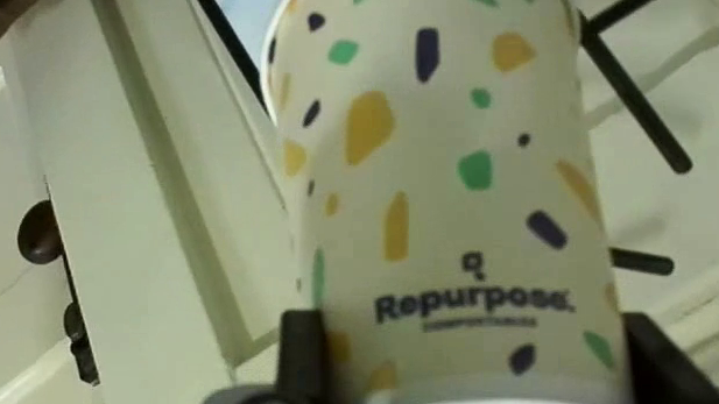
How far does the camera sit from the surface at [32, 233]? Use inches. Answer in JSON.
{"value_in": 28.2}
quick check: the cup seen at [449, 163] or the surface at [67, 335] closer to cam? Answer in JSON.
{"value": "cup seen at [449, 163]"}
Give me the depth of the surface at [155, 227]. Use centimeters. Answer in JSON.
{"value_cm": 55.2}
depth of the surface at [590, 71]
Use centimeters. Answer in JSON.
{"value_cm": 45.8}
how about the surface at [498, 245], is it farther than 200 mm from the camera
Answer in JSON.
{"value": false}
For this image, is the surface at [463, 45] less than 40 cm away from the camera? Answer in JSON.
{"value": true}
